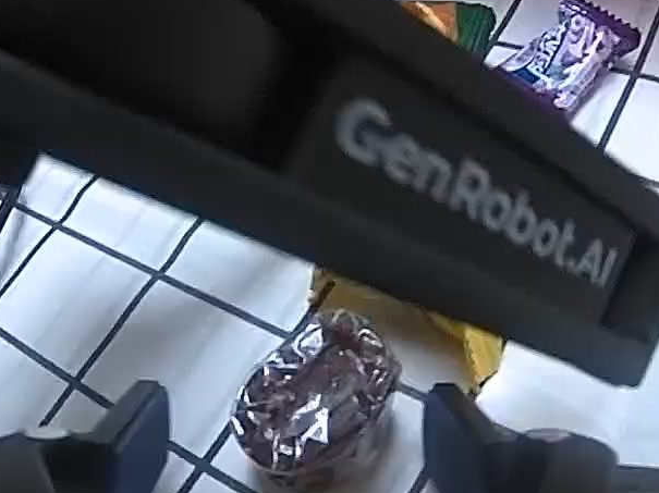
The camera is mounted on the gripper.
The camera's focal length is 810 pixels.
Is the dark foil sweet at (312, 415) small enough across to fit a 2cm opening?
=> nope
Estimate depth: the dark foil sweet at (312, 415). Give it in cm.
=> 15.1
